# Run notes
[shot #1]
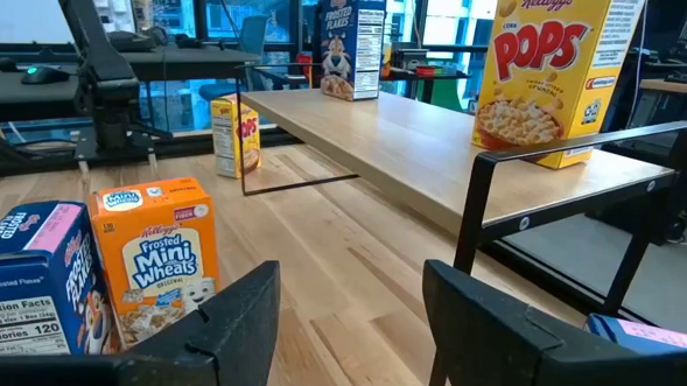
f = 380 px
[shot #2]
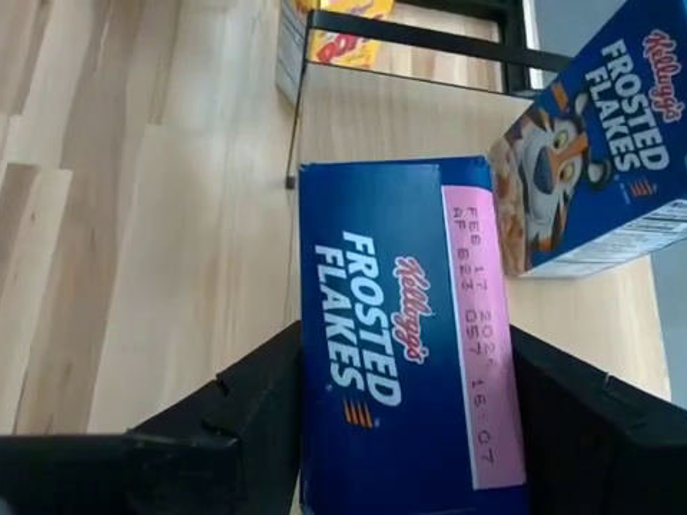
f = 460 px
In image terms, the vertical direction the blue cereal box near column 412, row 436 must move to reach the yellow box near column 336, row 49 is up.
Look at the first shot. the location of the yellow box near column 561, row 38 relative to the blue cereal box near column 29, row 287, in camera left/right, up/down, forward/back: 29.5 cm to the right, 14.5 cm up and 4.3 cm forward
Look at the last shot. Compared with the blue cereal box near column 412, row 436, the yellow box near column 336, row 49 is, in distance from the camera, farther.
